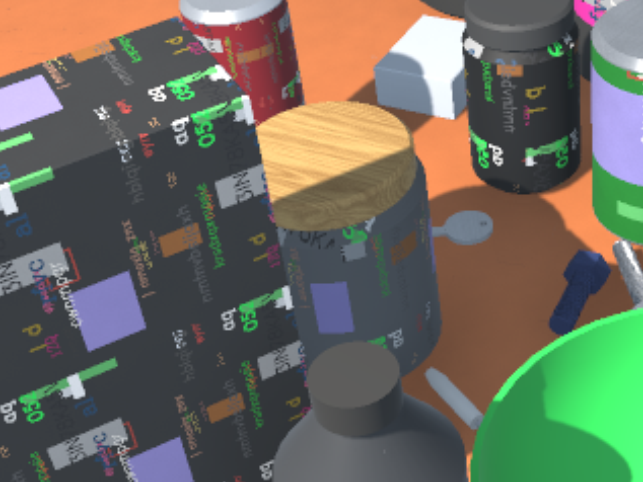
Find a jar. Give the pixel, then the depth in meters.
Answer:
(353,229), 0.547 meters

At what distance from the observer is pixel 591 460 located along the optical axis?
0.527 metres

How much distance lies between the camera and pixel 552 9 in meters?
0.648

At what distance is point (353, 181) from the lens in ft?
1.793

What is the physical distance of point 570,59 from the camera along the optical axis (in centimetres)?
65.9

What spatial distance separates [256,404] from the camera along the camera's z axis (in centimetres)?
47.0

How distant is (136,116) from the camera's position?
0.399 meters

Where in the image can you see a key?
(465,227)

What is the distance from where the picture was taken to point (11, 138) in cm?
39.8
